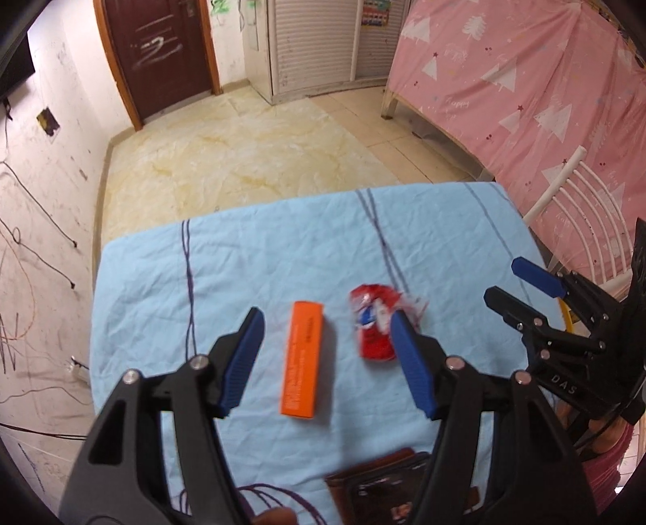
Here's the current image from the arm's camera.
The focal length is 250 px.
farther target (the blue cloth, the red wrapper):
blue cloth
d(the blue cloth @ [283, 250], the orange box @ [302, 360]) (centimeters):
10.9
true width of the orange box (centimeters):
2.5
